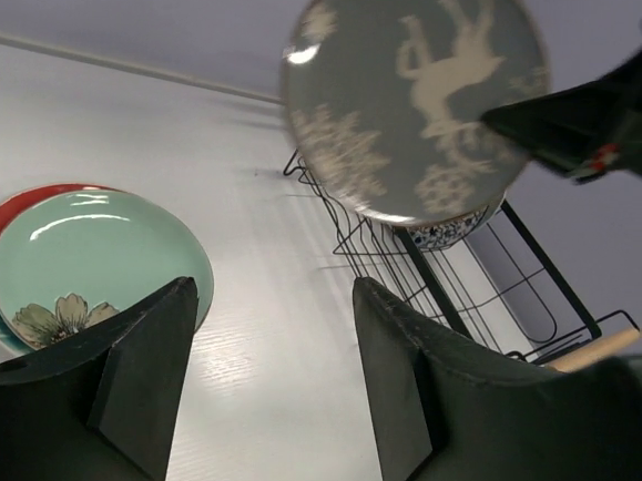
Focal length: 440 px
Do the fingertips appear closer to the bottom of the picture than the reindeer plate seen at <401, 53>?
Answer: yes
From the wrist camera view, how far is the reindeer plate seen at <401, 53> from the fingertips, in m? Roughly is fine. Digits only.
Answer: 0.27
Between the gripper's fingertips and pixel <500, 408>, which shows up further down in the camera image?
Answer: pixel <500, 408>
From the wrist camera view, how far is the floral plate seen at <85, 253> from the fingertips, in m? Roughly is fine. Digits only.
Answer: 0.32
